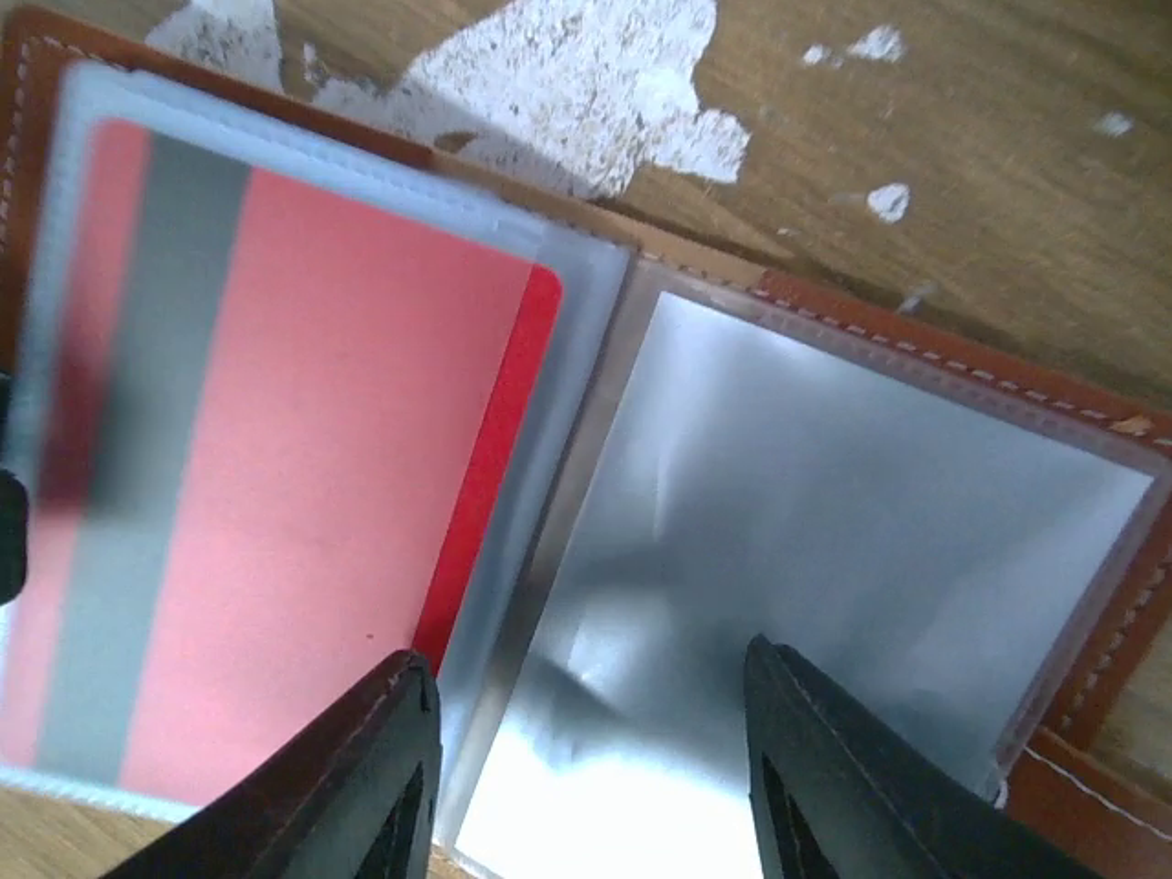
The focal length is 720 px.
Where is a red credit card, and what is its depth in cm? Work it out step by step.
Location: (299, 367)
Edges: (44, 434), (467, 575)
Size in the image = √((467 − 44)² + (575 − 434)²) = 446 px
Physical size ≈ 5.8 cm
Depth = focal length × physical size / size in the image = 720 × 5.8 / 446 = 9.4 cm
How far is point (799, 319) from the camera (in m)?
0.087
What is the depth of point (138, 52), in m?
0.087
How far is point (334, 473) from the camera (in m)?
0.090
